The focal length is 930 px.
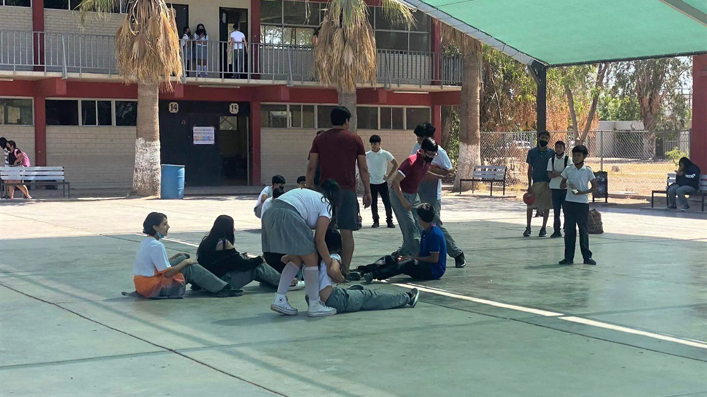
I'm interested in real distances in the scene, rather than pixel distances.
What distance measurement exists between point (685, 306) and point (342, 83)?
18064 mm

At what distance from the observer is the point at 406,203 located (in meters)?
10.5

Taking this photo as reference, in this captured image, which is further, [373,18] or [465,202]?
[373,18]

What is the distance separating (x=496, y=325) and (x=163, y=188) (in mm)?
17894

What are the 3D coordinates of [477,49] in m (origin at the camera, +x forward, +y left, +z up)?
(27.45, -3.65, 4.41)

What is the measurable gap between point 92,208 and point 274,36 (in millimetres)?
11203

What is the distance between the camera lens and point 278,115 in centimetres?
3078

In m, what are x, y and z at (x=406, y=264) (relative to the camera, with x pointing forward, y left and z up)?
(9.90, -0.56, -0.70)

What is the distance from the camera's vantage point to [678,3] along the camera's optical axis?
11148mm

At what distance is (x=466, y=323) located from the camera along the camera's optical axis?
7660 millimetres

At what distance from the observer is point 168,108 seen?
95.4ft

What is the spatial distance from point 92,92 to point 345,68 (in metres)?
7.76

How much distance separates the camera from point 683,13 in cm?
1112

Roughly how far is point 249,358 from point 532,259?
20.7 feet

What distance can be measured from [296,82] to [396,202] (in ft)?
60.1

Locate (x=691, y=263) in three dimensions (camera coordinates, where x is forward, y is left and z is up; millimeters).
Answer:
(11508, -4190, -804)

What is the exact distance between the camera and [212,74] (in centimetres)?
2833

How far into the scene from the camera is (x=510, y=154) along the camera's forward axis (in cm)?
3312

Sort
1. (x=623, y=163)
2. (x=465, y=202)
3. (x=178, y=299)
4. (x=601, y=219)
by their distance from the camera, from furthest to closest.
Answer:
(x=623, y=163) → (x=465, y=202) → (x=601, y=219) → (x=178, y=299)

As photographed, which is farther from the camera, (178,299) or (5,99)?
(5,99)

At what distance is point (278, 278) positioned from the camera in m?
9.27

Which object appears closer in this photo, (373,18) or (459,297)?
(459,297)

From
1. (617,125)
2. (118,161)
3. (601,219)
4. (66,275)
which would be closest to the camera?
(66,275)
